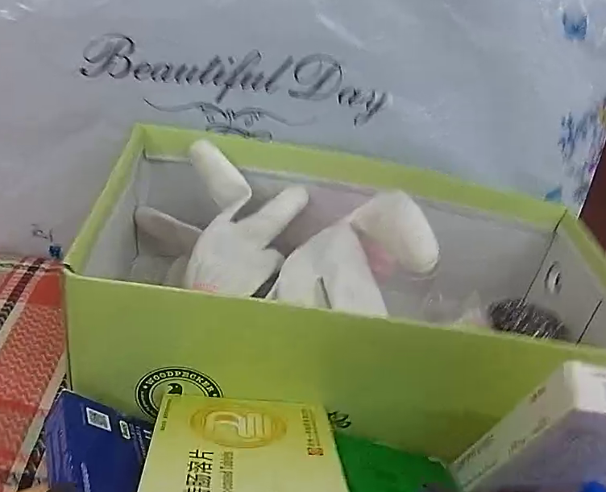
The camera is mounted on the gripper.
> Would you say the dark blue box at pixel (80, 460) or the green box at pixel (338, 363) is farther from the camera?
The green box.
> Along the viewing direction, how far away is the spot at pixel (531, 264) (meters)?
0.39 m.
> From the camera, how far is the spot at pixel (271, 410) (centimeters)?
23 cm.
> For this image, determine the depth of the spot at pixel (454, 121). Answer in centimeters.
35 cm.
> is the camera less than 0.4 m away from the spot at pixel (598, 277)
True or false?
True.
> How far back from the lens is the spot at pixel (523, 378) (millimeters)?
234 mm.
